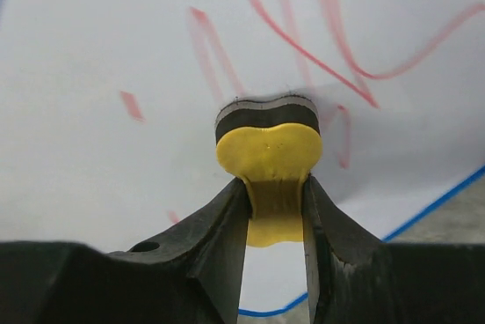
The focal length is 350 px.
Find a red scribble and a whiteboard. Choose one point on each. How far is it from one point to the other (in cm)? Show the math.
Red scribble: pixel (129, 100), depth ≈ 12.0 cm
Whiteboard: pixel (420, 39), depth ≈ 12.3 cm
Gap in the image plane ≈ 10.5 cm
Depth gap = 12.3 - 12.0 = 0.3 cm
Straight-line distance = √(gap in the image plane² + depth gap²) = √(10.5² + 0.3²) = 10.5 cm
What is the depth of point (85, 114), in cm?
12.2
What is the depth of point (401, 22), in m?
0.114
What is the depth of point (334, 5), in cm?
10.7
